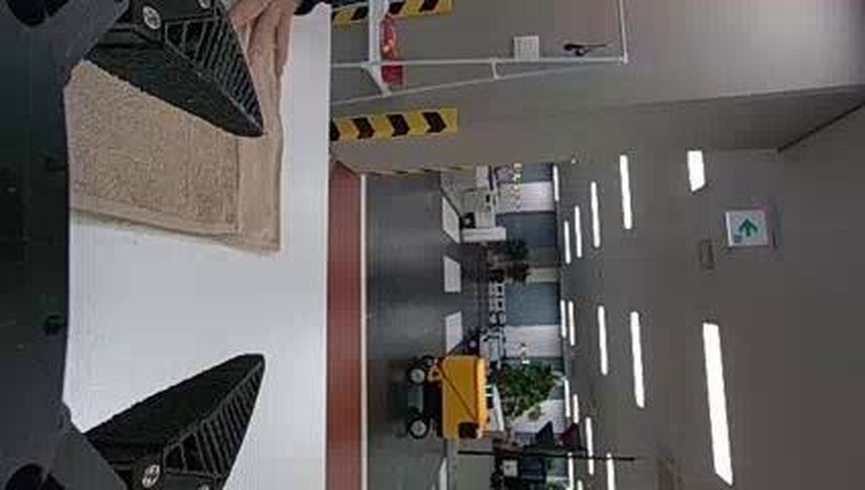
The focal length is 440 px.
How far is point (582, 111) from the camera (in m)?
2.149
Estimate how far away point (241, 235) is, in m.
0.409
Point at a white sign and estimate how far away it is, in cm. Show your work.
Position in the image: (745, 221)
Opposite edges: (747, 211), (747, 246)
Span in pixels = 246 − 211 = 35 px
True span ≈ 22.2 cm
Depth = focal length × true span ÷ span in pixels = 440 × 22.2 ÷ 35 = 279.1 cm
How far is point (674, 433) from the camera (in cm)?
484.3
